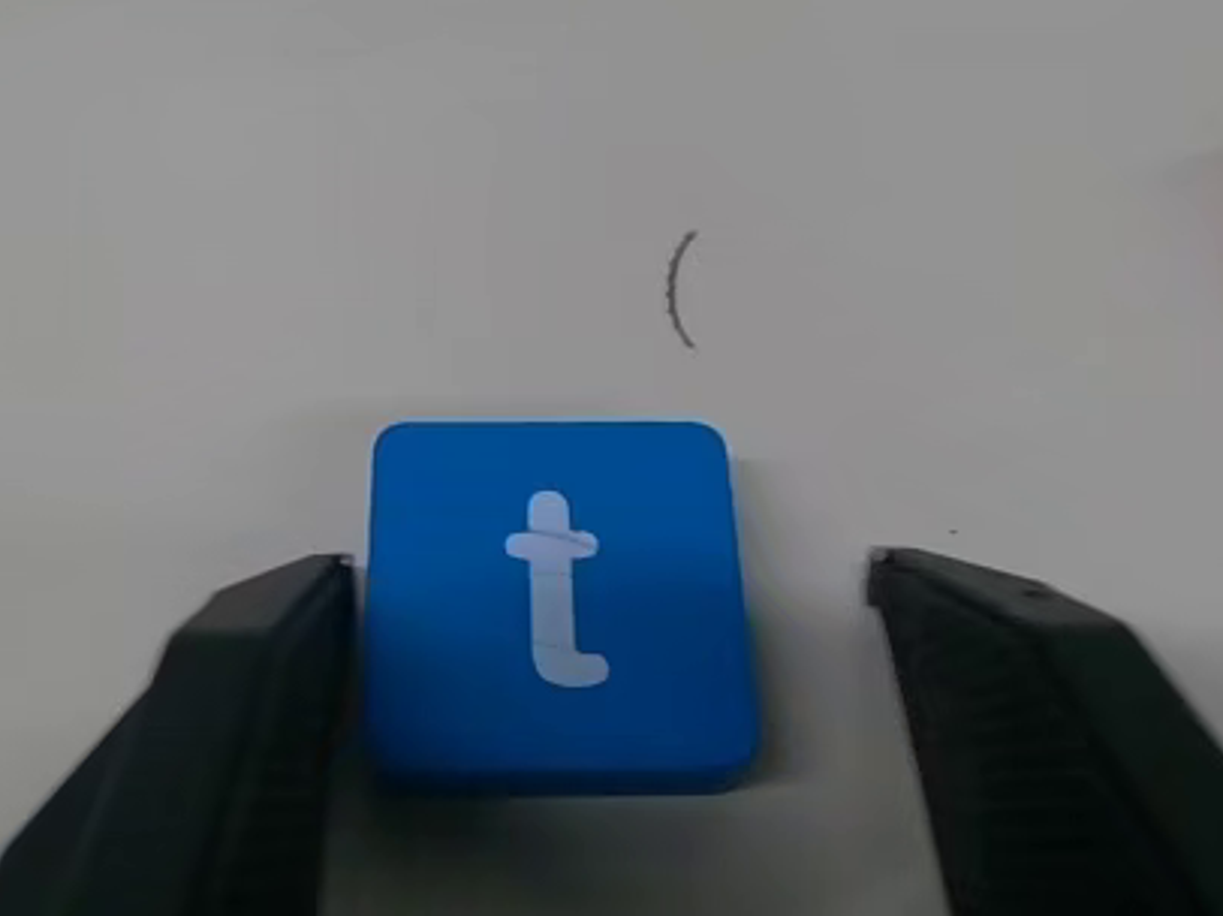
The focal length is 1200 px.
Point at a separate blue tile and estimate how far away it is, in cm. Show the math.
Pixel: (558, 631)
Opposite edges: (365, 608), (745, 608)
Size in the image = 745 - 365 = 380 px
Physical size: about 3.2 cm
Distance = focal length * physical size / size in the image = 1200 * 3.2 / 380 = 10.1 cm
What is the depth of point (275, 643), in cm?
8.1
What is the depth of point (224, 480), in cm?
12.1
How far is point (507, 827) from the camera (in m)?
0.106
